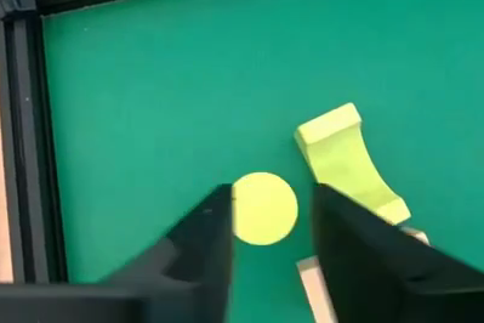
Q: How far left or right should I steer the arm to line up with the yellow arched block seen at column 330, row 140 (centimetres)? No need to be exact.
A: right 4 cm
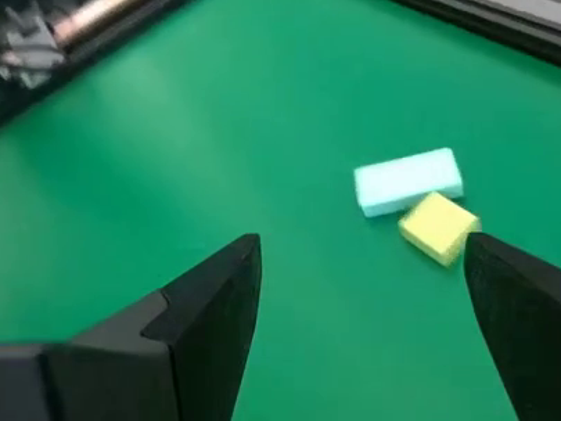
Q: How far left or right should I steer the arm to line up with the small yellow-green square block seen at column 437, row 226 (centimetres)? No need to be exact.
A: right 5 cm
